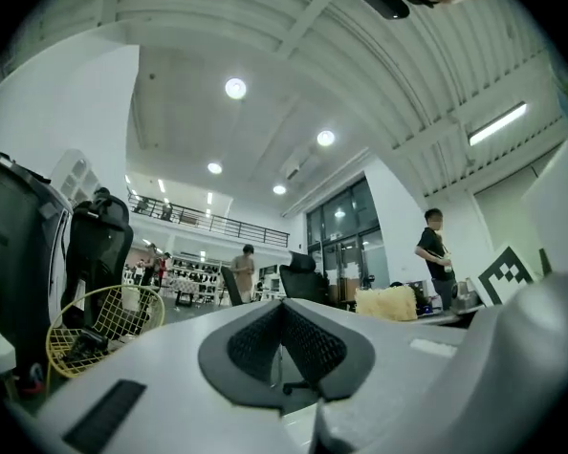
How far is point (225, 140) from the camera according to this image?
14.909ft

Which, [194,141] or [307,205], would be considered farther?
[307,205]

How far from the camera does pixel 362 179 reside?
15.721ft

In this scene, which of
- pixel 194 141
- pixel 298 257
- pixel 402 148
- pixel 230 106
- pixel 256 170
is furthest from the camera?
pixel 256 170

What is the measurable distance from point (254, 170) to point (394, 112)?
5.387m

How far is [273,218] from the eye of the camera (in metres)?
7.213

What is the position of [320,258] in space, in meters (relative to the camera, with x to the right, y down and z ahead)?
(1.461, 1.257, 5.565)

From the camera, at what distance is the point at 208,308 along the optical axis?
12.053ft

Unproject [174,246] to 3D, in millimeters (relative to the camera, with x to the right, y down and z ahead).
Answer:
(-4325, 766, 4862)

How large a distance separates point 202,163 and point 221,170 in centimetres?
93.9

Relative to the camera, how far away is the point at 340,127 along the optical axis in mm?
3917

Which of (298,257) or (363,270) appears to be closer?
(298,257)

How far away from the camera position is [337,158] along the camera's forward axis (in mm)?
4988

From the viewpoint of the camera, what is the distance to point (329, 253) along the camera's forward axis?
5.266 m

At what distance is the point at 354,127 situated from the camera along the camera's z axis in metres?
1.345

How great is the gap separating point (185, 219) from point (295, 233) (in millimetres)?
4994

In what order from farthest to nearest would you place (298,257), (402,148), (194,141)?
1. (194,141)
2. (402,148)
3. (298,257)

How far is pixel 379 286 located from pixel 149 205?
863.0 centimetres

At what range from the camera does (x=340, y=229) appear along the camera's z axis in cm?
512.3

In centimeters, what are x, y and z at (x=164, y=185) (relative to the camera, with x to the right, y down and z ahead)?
(-516.8, -178.9, 506.5)

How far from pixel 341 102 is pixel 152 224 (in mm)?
6590

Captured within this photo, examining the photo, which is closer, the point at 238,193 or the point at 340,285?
the point at 340,285

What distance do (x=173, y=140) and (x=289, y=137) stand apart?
441.3 cm
